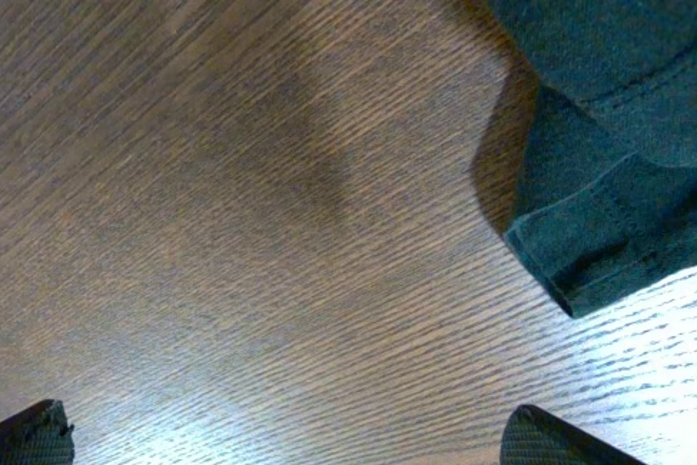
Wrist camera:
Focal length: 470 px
Question: The dark garment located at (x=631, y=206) is the target. How far do I shift sideways and vertically to align (millimetres)? Count right and down as positive.
Answer: [+92, -32]

Question: How far in front of the end effector tip, along its axis, is the dark garment (millimetres)?
Answer: 46

